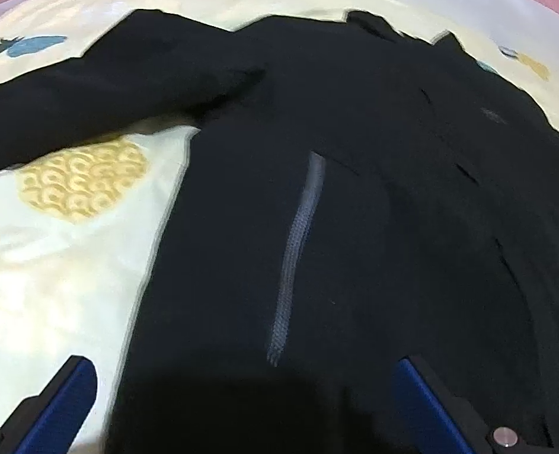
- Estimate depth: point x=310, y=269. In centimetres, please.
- 19.5 centimetres
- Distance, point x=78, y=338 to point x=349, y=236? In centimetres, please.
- 16.7 centimetres
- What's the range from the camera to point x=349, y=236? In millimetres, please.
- 213 millimetres
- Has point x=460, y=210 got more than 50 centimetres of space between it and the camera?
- no
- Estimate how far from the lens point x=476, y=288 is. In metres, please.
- 0.203 metres
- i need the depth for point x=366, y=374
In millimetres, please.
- 162 millimetres
